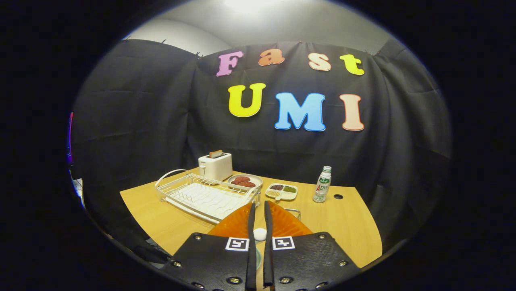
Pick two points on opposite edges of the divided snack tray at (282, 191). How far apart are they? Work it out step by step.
Real span ≈ 15.9 cm
Edges: (265, 190), (297, 194)
Span in the image = sqrt((297 - 265)^2 + (194 - 190)^2) = 32 px
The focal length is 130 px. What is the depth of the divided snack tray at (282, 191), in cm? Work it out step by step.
Depth = focal length * real span / span in the image = 130 * 15.9 / 32 = 64.6 cm
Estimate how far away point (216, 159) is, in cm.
70.0
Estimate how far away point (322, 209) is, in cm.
47.3
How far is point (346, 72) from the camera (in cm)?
65.5
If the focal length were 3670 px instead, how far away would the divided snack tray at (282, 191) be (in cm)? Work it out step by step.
Depth = focal length * real span / span in the image = 3670 * 15.9 / 32 = 1823.5 cm
